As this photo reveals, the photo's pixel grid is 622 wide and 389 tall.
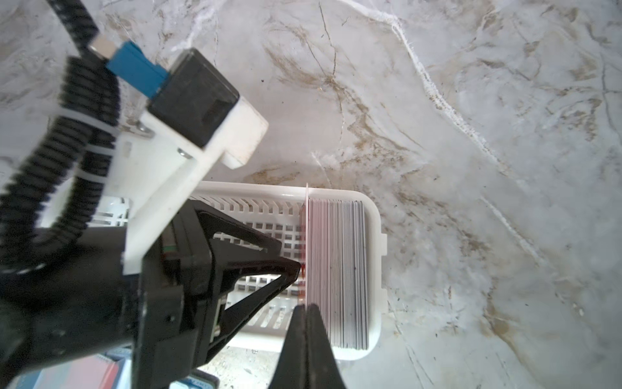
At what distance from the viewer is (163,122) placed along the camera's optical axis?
0.290 feet

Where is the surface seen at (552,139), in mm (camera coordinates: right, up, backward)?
(229, 47, -202)

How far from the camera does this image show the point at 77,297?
86 millimetres

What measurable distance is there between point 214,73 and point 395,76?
20.2 centimetres

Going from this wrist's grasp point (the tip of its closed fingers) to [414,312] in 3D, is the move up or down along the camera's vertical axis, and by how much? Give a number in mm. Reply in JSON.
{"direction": "down", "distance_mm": 43}

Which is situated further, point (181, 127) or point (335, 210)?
point (335, 210)

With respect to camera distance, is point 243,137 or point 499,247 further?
point 499,247

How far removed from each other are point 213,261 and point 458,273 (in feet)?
0.64

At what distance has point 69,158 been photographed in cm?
7.9

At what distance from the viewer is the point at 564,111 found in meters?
0.21

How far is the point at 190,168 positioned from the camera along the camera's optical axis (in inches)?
3.92

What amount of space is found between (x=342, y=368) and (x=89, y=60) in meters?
0.23

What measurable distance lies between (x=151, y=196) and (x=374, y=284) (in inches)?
5.20

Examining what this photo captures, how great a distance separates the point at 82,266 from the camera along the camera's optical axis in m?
0.09

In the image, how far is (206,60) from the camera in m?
0.09

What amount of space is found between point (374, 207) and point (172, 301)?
0.12m

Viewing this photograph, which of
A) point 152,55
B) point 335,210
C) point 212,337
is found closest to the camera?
point 212,337

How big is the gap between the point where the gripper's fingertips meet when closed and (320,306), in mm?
45

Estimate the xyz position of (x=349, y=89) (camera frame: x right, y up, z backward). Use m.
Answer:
(0.045, 0.102, -0.231)

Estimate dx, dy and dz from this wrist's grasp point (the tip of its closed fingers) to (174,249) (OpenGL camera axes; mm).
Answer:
(-60, 26, -7)

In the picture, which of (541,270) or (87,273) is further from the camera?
(541,270)

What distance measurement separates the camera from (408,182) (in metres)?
0.20

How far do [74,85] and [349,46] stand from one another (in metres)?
0.24

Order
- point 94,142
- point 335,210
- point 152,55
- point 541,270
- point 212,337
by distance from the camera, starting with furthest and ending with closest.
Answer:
point 152,55, point 541,270, point 335,210, point 212,337, point 94,142

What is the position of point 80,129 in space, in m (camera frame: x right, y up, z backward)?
(-0.084, 0.022, -0.081)

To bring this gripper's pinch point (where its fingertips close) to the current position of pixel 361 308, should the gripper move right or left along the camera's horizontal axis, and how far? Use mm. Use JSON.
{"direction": "right", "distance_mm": 35}

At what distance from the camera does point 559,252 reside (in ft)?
0.60
